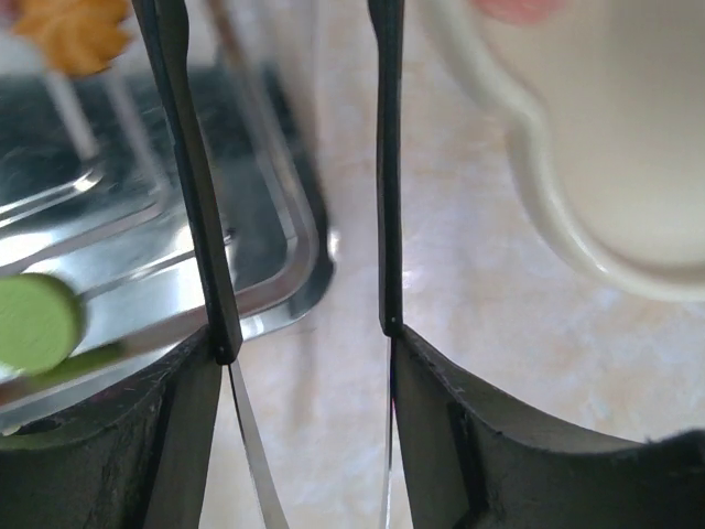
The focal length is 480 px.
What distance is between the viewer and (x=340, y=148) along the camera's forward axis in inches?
8.14

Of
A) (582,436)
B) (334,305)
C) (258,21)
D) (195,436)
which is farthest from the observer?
(334,305)

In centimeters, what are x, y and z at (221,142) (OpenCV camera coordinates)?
(-5.5, -5.2, 19.9)

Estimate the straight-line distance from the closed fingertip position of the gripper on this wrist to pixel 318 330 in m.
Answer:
0.073

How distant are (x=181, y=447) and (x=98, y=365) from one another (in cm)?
13.6

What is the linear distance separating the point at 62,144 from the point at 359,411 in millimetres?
179

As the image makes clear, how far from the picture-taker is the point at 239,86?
0.195 m

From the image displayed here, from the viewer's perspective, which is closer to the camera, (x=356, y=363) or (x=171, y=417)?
(x=171, y=417)

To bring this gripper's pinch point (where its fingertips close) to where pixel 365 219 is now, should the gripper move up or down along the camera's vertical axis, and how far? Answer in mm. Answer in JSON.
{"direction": "up", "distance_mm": 41}

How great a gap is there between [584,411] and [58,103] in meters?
0.283

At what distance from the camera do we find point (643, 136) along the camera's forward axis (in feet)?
0.717

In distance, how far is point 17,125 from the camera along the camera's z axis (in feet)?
0.615

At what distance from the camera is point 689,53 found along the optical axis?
21.4cm

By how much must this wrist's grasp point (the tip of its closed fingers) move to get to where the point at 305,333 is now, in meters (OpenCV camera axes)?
(-0.008, 0.010, 0.072)

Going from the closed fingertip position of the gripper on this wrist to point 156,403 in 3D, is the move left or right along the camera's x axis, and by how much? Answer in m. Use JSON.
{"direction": "left", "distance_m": 0.021}

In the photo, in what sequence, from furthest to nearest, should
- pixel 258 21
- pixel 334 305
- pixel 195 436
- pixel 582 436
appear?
pixel 334 305
pixel 258 21
pixel 195 436
pixel 582 436

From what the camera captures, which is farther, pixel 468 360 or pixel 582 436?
pixel 468 360

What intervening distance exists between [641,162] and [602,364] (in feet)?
0.321

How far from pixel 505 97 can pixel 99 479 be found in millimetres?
195

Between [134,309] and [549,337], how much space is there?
19.5 centimetres

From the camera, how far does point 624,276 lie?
0.716 ft

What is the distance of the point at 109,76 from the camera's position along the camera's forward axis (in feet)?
0.618

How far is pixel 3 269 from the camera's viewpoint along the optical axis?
19.7cm

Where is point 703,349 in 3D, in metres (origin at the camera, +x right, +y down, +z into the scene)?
(0.176, 0.043, 0.249)

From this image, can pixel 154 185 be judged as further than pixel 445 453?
Yes

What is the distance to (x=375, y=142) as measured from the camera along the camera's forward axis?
0.684 feet

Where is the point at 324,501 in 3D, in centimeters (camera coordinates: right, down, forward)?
(-1.4, 12.0, 23.8)
